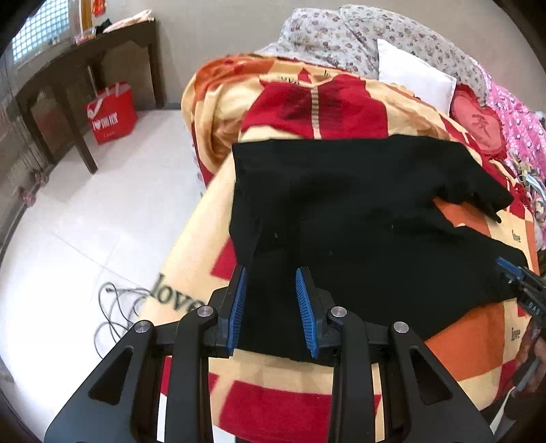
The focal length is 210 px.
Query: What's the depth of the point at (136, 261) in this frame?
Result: Approximately 68.2 cm
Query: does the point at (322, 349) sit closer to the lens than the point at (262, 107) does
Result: Yes
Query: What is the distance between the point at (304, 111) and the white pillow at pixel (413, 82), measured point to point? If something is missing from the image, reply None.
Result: Approximately 65.6 cm
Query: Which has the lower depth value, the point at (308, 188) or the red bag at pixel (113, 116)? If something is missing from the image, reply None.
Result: The point at (308, 188)
